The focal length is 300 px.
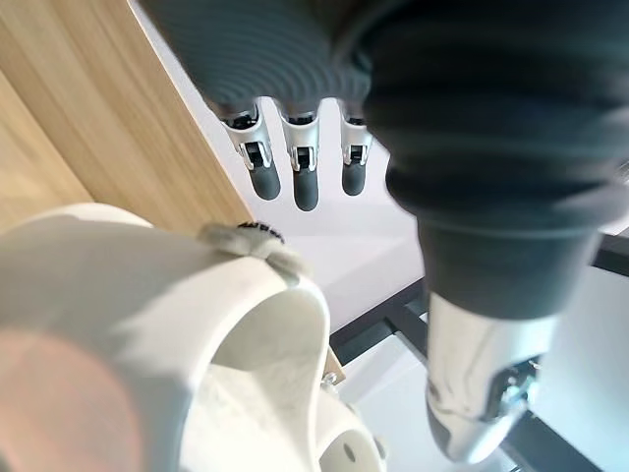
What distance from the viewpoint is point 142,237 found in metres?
0.105

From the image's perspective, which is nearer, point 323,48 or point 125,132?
point 323,48

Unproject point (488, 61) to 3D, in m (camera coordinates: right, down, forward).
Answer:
(0.020, -0.022, 0.035)

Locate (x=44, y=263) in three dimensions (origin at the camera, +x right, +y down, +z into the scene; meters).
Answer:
(-0.097, 0.007, 0.102)

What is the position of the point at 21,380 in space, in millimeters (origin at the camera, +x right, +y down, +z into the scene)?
(-84, 38, 81)

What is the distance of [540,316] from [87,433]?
4.71 inches

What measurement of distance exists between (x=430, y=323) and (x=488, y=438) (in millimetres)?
35

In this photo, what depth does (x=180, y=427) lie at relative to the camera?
7.6cm

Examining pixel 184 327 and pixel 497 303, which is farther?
pixel 184 327

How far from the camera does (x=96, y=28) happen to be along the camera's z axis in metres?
0.132

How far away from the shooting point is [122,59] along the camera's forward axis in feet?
0.451

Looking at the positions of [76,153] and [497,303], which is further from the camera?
[76,153]

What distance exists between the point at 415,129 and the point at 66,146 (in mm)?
164

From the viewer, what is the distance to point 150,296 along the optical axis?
0.092m

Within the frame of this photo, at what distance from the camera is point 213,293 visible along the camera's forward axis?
8.5cm

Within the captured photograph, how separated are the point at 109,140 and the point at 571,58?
17.2cm

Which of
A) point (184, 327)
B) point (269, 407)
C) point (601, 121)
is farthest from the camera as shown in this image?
point (269, 407)

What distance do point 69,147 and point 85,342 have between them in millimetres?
99

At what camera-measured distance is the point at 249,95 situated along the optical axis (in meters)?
0.065

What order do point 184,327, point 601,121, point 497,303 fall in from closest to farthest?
point 601,121 → point 497,303 → point 184,327

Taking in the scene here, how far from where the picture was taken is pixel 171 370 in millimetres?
77

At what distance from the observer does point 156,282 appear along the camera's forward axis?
94 millimetres

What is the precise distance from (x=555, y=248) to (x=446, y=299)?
22 millimetres
